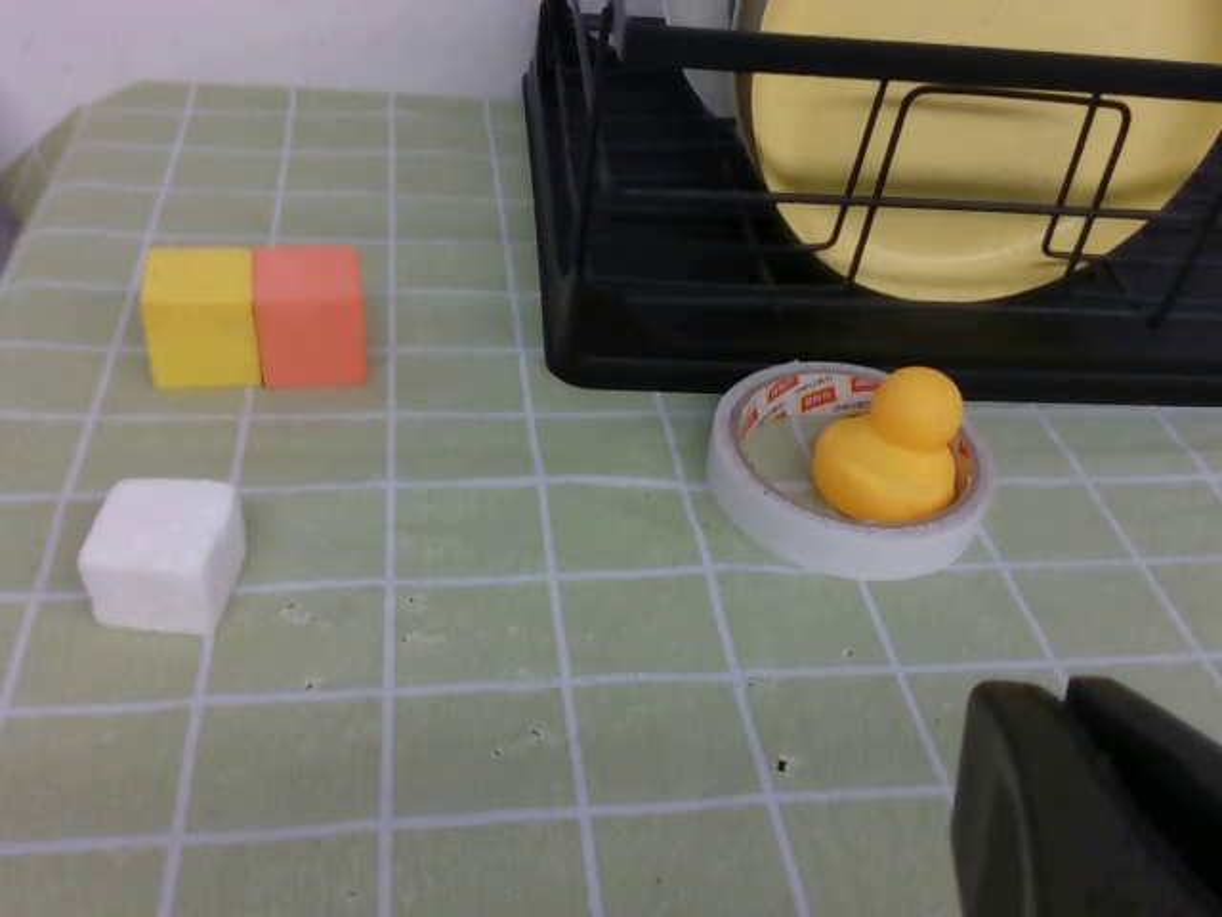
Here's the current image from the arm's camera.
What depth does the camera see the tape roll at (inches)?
The distance from the camera to the tape roll is 14.7 in.
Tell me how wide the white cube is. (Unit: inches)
The width across the white cube works out to 1.8 in.
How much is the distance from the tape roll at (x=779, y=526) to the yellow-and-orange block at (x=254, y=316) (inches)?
Measured point to point, the tape roll and the yellow-and-orange block are 7.7 in apart.
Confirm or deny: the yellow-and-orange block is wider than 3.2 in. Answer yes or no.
No
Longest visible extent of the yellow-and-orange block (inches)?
From one end to the other, the yellow-and-orange block is roughly 2.9 in.
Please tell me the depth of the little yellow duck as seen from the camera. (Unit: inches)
The camera is separated from the little yellow duck by 15.2 in.
